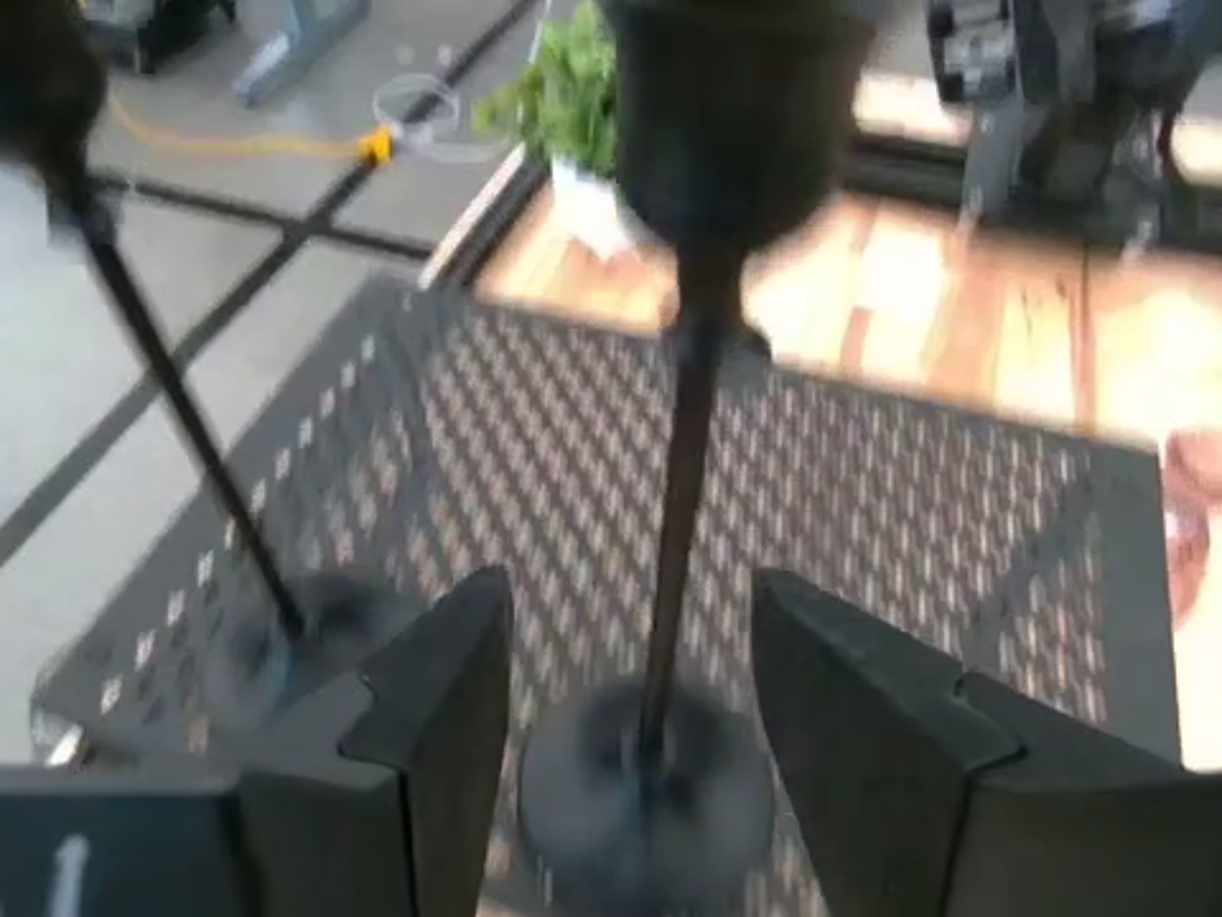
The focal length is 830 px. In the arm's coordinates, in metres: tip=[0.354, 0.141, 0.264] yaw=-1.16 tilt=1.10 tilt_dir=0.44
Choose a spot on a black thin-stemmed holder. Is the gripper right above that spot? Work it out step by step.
Black thin-stemmed holder: at (647, 803)
Going straight down, the gripper lands at: (633, 892)
Offset right in the picture ≈ 0.005 m
Offset up in the picture ≈ 0.019 m
Picture right, in the arm's axes = (cos(yaw), sin(yaw)) = (cos(-1.16), sin(-1.16)) = (0.399, -0.917)
Picture up, in the arm's axes = (-sin(yaw), cos(yaw)) = (0.917, 0.399)
Move = offset right × picture right + offset up × picture up = 0.005 × (0.399, -0.917) + 0.019 × (0.917, 0.399) = (0.019, 0.003) m
Goal = tip + move = (0.354, 0.141) + (0.019, 0.003) = (0.373, 0.144) m
Distance to move = √(0.019² + 0.003²) = 0.019 m
Lined up (within 0.02 m)? 0.019 < 0.02, so yes
